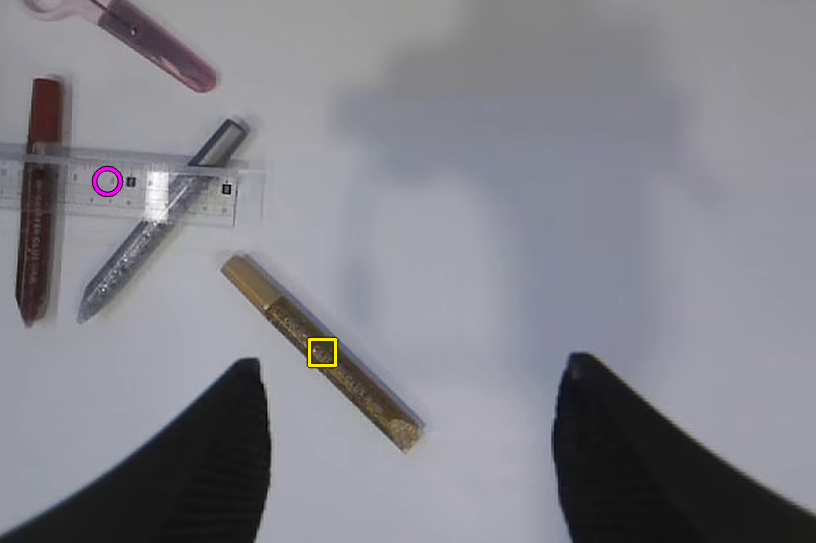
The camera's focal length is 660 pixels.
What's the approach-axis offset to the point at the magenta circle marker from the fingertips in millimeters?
227
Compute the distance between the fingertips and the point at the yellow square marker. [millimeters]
216
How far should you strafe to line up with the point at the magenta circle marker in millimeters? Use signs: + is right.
-148
